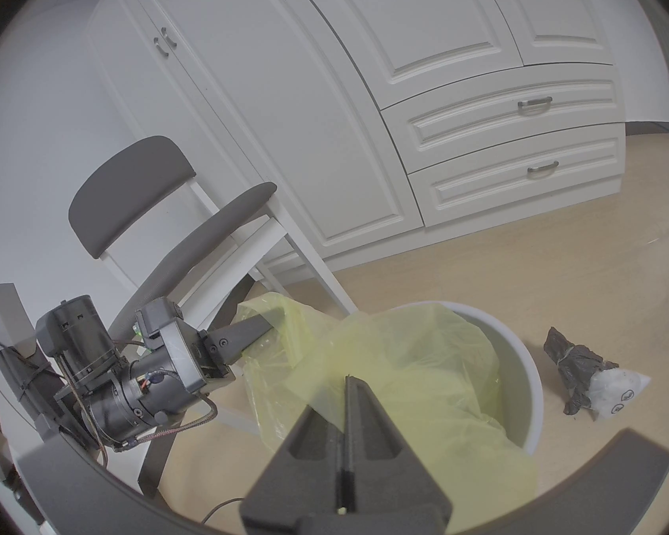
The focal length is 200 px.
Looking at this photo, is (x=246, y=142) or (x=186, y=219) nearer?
(x=246, y=142)

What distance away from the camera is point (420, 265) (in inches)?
24.54

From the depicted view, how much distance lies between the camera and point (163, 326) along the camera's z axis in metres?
0.11

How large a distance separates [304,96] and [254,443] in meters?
0.92

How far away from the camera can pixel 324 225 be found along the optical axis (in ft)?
2.27

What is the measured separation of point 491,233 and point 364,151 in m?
0.46

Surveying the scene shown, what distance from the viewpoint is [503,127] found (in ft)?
1.19

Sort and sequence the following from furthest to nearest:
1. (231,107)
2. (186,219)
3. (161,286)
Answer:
(186,219) → (231,107) → (161,286)

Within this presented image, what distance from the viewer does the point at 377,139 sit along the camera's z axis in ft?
1.56

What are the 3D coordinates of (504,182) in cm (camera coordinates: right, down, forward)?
(47.9, -24.4, 45.1)

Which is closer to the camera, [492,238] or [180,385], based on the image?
[180,385]

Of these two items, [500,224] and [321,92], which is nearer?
[321,92]

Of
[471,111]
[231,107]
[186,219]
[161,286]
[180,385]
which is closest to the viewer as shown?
[180,385]

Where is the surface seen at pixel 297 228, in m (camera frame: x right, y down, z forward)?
(-0.068, -0.072, 0.372)

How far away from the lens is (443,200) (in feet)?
1.77

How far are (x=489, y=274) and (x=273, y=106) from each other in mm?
727

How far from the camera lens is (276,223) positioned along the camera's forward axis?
34.7 cm

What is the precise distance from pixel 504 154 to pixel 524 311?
1.325 feet

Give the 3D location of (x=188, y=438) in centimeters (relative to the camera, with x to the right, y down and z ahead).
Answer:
(-56.6, 64.4, 52.8)

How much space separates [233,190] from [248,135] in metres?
0.21

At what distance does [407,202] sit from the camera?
57.4 cm

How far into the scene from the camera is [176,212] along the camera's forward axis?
867 millimetres

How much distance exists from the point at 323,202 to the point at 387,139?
0.880 feet
